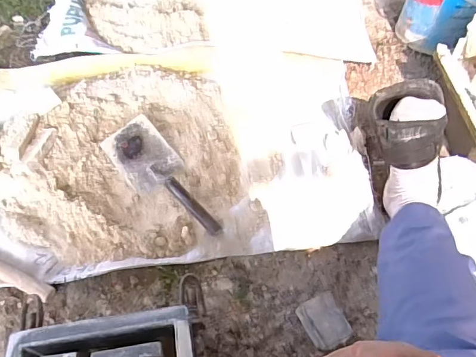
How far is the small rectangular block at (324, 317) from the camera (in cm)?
68.2
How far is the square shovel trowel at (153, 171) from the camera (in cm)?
80.3
